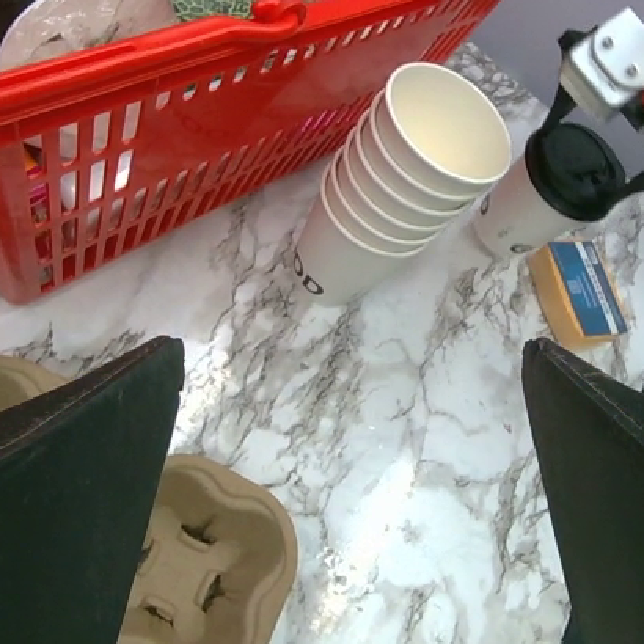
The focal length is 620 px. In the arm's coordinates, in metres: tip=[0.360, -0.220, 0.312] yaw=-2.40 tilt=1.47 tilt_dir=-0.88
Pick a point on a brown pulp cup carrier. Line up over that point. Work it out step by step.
Brown pulp cup carrier: pixel (220, 553)
Where the gripper would land: (179, 539)
Gap right in the picture ≈ 0.024 m
Gap up in the picture ≈ -0.006 m
Picture right, in the arm's axes = (cos(yaw), sin(yaw)) = (cos(-2.40), sin(-2.40)) = (-0.737, -0.675)
Picture up, in the arm's axes = (-sin(yaw), cos(yaw)) = (0.675, -0.737)
Move = gap right × picture right + gap up × picture up = 0.024 × (-0.737, -0.675) + (-0.006) × (0.675, -0.737) = (-0.022, -0.012) m
Target = tip + move = (0.360, -0.220) + (-0.022, -0.012) = (0.338, -0.232) m
Length of the move = √((-0.022)² + (-0.012)²) = 0.025 m
Lined up already (within 0.02 m)? 0.025 ≥ 0.02, so no
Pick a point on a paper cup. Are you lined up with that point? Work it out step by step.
Paper cup: pixel (384, 165)
Where the gripper would land: (179, 539)
Gap right in the picture ≈ 0.061 m
Gap up in the picture ≈ 0.181 m
Picture right, in the arm's axes = (cos(yaw), sin(yaw)) = (cos(-2.40), sin(-2.40)) = (-0.737, -0.675)
Picture up, in the arm's axes = (-sin(yaw), cos(yaw)) = (0.675, -0.737)
Move = gap right × picture right + gap up × picture up = 0.061 × (-0.737, -0.675) + 0.181 × (0.675, -0.737) = (0.077, -0.175) m
Target = tip + move = (0.360, -0.220) + (0.077, -0.175) = (0.437, -0.395) m
Length of the move = √(0.077² + (-0.175)²) = 0.191 m
Lined up (within 0.02 m)? 0.191 ≥ 0.02, so no
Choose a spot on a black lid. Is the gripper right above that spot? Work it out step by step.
Black lid: pixel (577, 171)
Where the gripper would land: (179, 539)
Gap right in the picture ≈ 0.240 m
Gap up in the picture ≈ 0.265 m
Picture right, in the arm's axes = (cos(yaw), sin(yaw)) = (cos(-2.40), sin(-2.40)) = (-0.737, -0.675)
Picture up, in the arm's axes = (-sin(yaw), cos(yaw)) = (0.675, -0.737)
Move = gap right × picture right + gap up × picture up = 0.240 × (-0.737, -0.675) + 0.265 × (0.675, -0.737) = (0.002, -0.357) m
Target = tip + move = (0.360, -0.220) + (0.002, -0.357) = (0.362, -0.577) m
Length of the move = √(0.002² + (-0.357)²) = 0.357 m
Lined up (within 0.02 m)? 0.357 ≥ 0.02, so no
